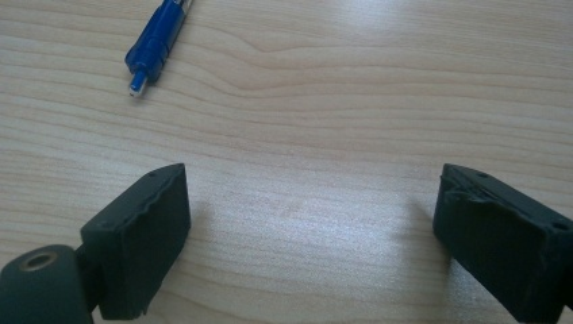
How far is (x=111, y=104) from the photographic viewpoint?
0.416 feet

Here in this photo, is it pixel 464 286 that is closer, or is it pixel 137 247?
pixel 137 247

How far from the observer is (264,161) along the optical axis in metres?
0.114

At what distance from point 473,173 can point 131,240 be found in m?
0.087

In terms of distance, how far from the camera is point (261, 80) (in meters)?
0.133

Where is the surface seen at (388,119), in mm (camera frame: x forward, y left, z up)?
(123, -43, 18)

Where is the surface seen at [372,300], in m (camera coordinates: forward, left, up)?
(0.093, -0.027, -0.044)

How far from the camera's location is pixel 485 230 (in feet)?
0.227

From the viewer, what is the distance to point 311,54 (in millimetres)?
140

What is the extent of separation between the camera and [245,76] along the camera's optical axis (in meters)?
0.134

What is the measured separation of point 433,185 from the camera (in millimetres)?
110

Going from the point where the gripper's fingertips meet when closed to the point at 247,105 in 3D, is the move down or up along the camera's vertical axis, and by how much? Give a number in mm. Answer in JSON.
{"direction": "up", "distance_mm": 31}

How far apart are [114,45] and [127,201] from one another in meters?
0.113

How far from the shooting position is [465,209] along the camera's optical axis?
0.244ft

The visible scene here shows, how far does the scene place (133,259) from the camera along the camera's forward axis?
6.2 cm

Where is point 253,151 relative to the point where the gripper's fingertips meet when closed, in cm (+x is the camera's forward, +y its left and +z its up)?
(0.4, 2.2, 1.0)

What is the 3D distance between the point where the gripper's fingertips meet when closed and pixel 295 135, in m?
0.019

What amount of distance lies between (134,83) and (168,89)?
14 mm

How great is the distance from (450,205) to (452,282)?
33mm

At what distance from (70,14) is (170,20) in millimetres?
63

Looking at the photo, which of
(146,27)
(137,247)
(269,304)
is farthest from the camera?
(146,27)

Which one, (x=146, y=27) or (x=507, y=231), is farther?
(x=146, y=27)

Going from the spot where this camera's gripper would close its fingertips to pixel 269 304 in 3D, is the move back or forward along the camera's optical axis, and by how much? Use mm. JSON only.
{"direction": "back", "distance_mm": 21}

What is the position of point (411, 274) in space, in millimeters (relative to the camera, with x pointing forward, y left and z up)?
(96, -41, -37)

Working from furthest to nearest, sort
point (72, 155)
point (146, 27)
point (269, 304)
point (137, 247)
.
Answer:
point (146, 27) → point (72, 155) → point (269, 304) → point (137, 247)

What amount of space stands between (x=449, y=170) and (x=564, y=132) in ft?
0.259

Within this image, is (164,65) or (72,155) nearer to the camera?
(72,155)
